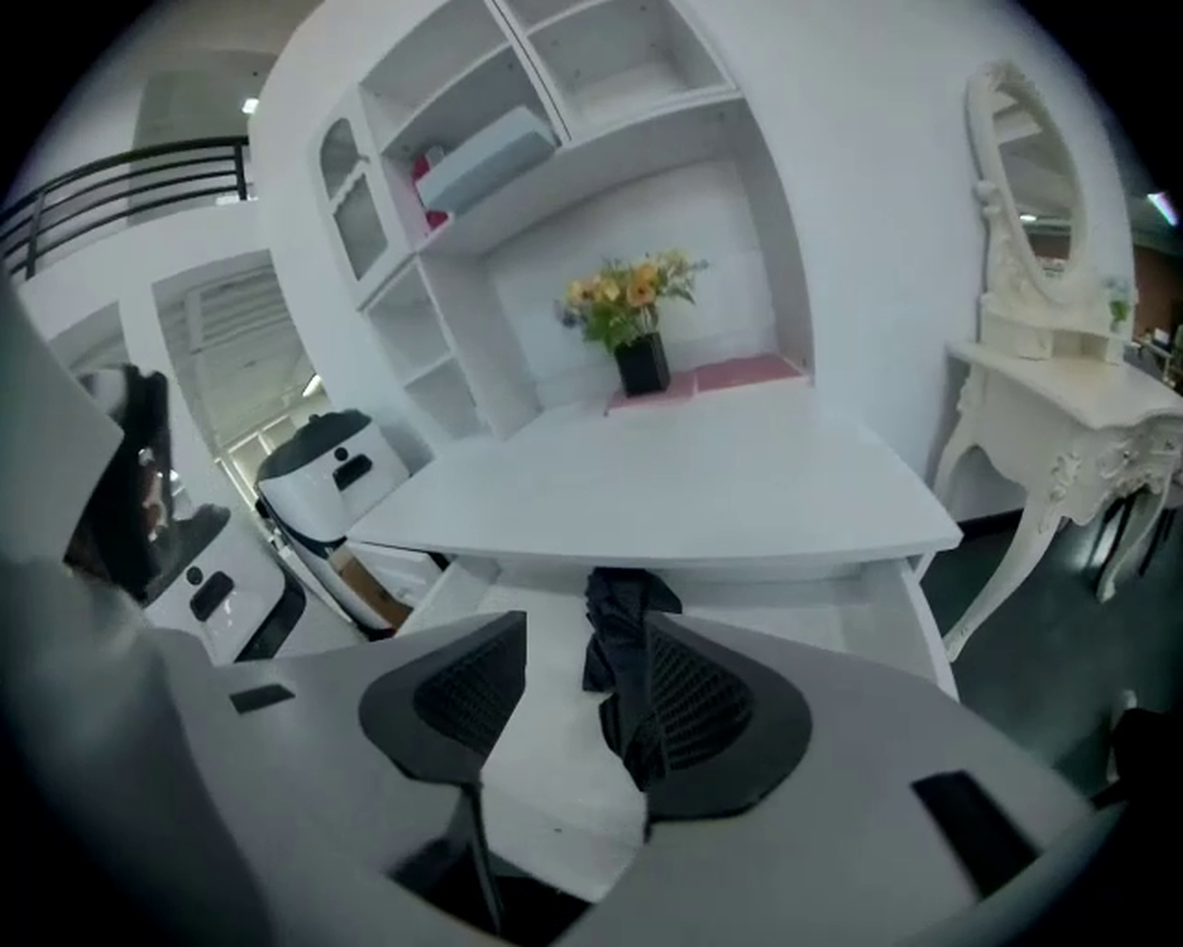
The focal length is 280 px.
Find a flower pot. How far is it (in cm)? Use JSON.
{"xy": [642, 367], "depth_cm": 54.6}
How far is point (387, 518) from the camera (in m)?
0.520
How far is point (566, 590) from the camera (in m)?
0.392
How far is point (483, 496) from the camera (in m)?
0.454
